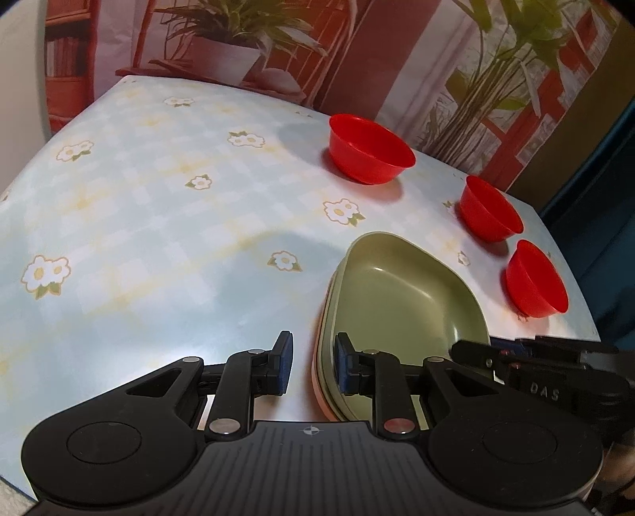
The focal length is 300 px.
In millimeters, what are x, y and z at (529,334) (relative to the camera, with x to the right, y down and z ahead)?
(279, 85, 299)

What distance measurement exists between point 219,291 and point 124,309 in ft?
0.230

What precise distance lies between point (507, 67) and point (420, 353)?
0.589 metres

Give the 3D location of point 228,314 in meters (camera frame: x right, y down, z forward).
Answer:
(-0.057, 0.031, 0.196)

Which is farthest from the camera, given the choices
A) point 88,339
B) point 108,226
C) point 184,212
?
point 184,212

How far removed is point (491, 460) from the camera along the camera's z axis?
4.2 centimetres

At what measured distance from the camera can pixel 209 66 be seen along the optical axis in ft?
1.506

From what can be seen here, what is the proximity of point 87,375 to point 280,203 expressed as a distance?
0.722ft

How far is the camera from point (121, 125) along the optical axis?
276 millimetres

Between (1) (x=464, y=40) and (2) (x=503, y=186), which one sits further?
(2) (x=503, y=186)

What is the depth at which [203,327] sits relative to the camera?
0.184m

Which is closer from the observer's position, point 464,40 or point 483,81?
point 464,40

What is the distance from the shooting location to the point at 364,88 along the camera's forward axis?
50.1 cm

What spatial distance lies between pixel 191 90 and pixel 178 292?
0.363m

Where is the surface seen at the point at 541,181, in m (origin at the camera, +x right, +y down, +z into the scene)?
(0.648, -0.245, 0.629)

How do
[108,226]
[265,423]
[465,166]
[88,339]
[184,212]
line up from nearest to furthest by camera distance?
[265,423], [88,339], [108,226], [184,212], [465,166]

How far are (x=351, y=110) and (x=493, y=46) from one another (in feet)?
1.115

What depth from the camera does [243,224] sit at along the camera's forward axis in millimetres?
248

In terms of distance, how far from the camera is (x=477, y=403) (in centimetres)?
6.2

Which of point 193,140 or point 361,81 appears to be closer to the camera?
point 193,140

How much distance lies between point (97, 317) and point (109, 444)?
150 millimetres

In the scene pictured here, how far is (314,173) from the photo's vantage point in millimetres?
328

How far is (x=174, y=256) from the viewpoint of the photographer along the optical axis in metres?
0.206
